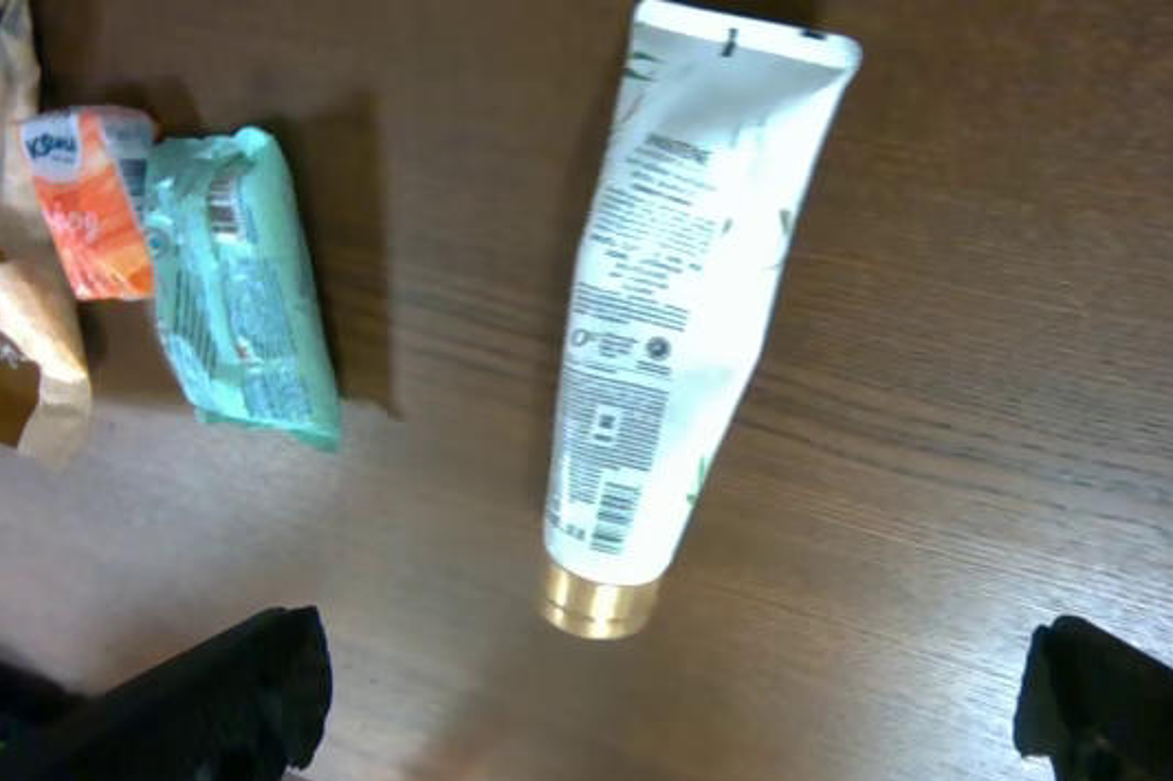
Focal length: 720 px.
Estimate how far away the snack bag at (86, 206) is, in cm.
30.3
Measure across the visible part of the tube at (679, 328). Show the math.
True size: about 6.3 cm
Edges: (571, 303), (759, 348)
Size in pixels = sqrt((759 - 571)^2 + (348 - 303)^2) = 193 px
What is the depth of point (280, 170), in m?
0.264
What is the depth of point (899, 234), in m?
0.228
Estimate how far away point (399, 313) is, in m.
0.296
